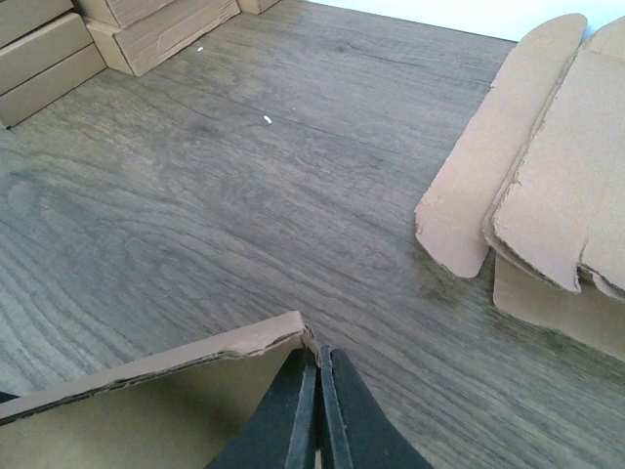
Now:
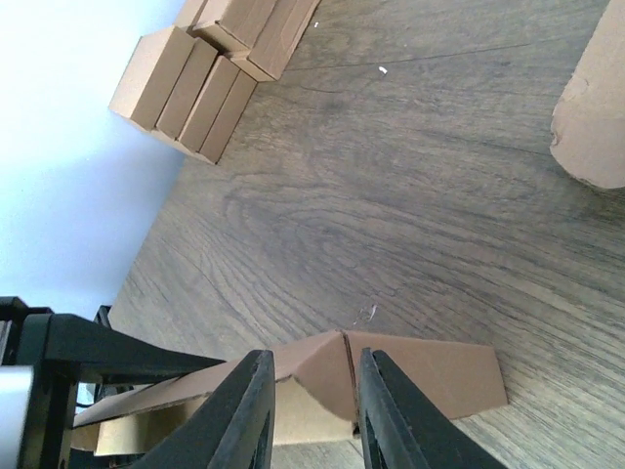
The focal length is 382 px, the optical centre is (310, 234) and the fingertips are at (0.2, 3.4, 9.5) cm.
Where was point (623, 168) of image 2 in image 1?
[467, 264]
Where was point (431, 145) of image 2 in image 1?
[307, 201]
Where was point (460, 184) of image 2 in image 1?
[331, 243]
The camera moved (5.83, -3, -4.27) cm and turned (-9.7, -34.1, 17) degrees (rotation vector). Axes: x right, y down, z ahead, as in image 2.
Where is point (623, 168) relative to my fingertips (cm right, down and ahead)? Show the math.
In image 1: (467, 264)
Lens distortion: small
Corrected for the turn = (467, 264) rotated by (9.7, 34.1, -17) degrees = (880, 65)
Shift in x = 880 - 623 = 257 px
Pixels from centre = 880 - 310 = 570 px
Depth = (focal length * move right - pixels from centre * move ahead) / shift = (382 * 5.83 - 570 * (-4.27)) / 257 = (2227.06 - (-2433.9)) / 257 = 4660.96 / 257 = 18.1 cm
Right of the camera ~ 15.0 cm
Down from the camera ~ -3.2 cm
From the fingertips = (right, down, depth) - fingertips = (15.0, -3.2, 18.1) - (0.2, 3.4, 9.5) = (14.8, -6.6, 8.6) cm
Would the fingertips close on that exact spot? no
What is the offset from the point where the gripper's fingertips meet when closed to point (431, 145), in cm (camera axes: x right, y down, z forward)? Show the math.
In image 1: (307, 201)
Lens distortion: small
Corrected for the turn = (307, 201) rotated by (9.7, 34.1, -17) degrees = (541, 83)
Shift in x = 541 - 431 = 110 px
Pixels from centre = 541 - 310 = 231 px
Depth = (focal length * move right - pixels from centre * move ahead) / shift = (382 * 5.83 - 231 * (-4.27)) / 110 = (2227.06 - (-986.37)) / 110 = 3213.43 / 110 = 29.2 cm
Right of the camera = (x - centre x) * depth / focal length = (431 - 310) * 29.2 / 382 = 9.2 cm
Down from the camera = (y - centre y) * depth / focal length = (145 - 234) * 29.2 / 382 = -6.8 cm
From the fingertips = (right, down, depth) - fingertips = (9.2, -6.8, 29.2) - (0.2, 3.4, 9.5) = (9.0, -10.2, 19.7) cm
Would the fingertips close on that exact spot? no
